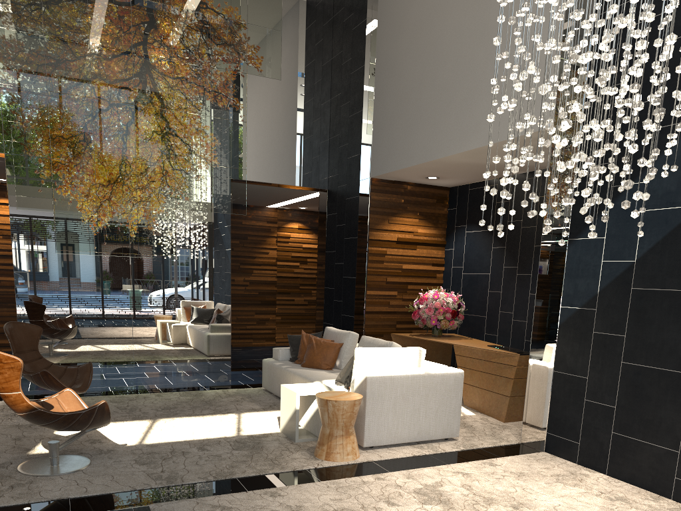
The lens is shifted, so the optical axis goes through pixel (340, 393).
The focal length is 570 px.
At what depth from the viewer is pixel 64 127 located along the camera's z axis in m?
6.43

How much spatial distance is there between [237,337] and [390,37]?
20.6 feet

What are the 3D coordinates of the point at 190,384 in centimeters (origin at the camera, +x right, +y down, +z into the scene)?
(-201, -12, 767)

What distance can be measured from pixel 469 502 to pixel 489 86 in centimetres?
410

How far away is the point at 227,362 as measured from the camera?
8.73 meters

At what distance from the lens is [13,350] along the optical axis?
5.55 metres

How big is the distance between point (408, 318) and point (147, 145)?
407cm

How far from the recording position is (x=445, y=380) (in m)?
5.21

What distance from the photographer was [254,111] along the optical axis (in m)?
8.18

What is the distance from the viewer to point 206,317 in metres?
8.45

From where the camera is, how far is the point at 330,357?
21.6ft

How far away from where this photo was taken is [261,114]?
8.23 metres

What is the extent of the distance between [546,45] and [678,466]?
9.51 ft

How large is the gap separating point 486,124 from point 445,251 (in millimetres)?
2855

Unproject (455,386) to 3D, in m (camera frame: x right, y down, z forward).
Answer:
(1.06, -0.06, 5.28)

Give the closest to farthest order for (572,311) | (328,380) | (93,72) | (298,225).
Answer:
(572,311)
(328,380)
(93,72)
(298,225)

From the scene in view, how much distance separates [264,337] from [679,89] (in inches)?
354

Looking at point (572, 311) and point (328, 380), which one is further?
point (328, 380)

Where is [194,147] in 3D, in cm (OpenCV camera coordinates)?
(-180, -303, 706)

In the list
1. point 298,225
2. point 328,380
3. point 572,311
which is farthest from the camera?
point 298,225

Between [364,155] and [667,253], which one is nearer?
[667,253]

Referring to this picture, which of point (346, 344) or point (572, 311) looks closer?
point (572, 311)

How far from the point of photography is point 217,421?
19.0 feet
